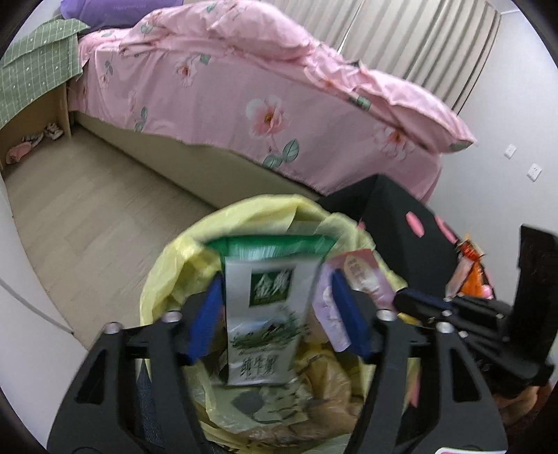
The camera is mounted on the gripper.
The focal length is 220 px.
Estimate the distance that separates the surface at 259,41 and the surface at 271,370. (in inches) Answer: 22.3 inches.
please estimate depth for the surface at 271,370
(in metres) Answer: 0.133 metres.
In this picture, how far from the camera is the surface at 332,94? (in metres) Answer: 0.411 metres.
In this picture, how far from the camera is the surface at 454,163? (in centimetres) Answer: 130.4 centimetres.
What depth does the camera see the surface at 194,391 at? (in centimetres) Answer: 8.7 centimetres.
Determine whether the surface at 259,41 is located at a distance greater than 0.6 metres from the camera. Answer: No.
